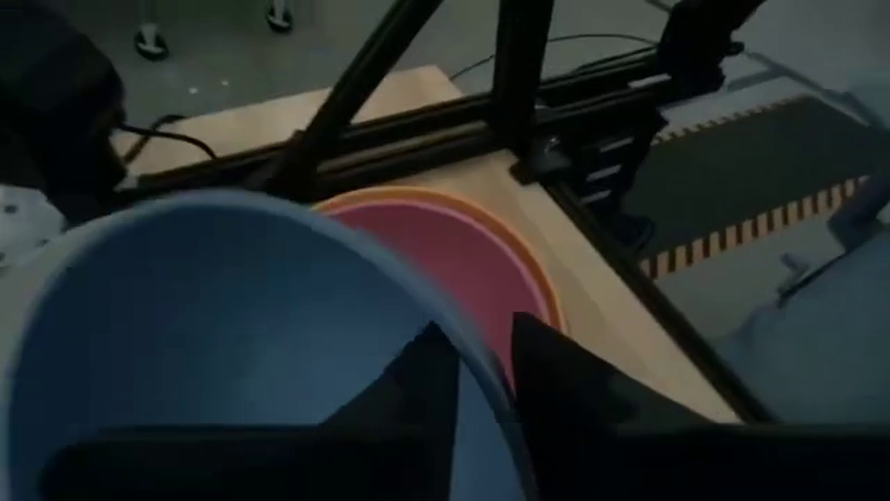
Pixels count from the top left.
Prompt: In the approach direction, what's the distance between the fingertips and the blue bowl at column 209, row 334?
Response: 1.0 in forward.

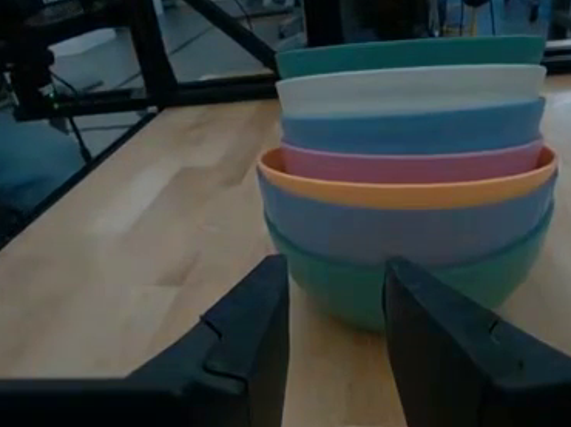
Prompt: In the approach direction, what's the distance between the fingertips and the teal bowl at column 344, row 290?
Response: 5.0 in forward.

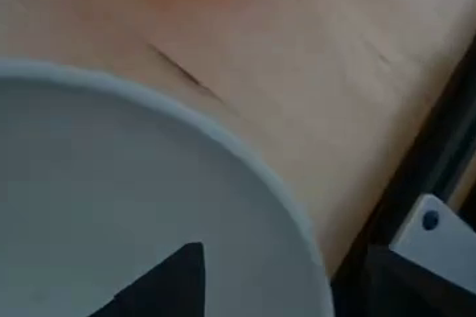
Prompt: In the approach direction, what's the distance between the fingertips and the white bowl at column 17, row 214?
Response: 1.5 in forward.

